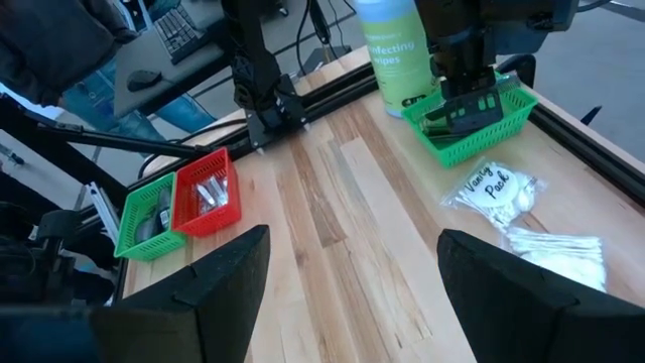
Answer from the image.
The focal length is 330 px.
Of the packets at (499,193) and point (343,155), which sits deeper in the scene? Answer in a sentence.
In terms of distance to the camera, between the packets at (499,193) and point (343,155) the larger belongs to point (343,155).
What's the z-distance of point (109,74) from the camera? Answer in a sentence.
The picture puts point (109,74) at a depth of 152.4 centimeters.
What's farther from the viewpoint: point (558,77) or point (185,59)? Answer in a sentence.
Between point (558,77) and point (185,59), the more distant from the lens is point (558,77).
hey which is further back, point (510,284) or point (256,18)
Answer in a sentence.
For point (510,284) versus point (256,18), the deeper object is point (256,18).
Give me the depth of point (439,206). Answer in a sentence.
Point (439,206) sits 45.5 centimeters from the camera.
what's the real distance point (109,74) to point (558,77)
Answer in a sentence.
The Euclidean distance from point (109,74) to point (558,77) measures 213.3 centimeters.
